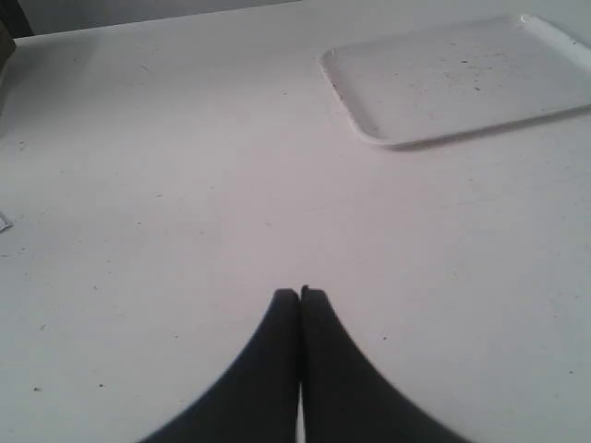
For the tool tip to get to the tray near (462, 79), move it 16 centimetres right, 3 centimetres up and 37 centimetres forward.
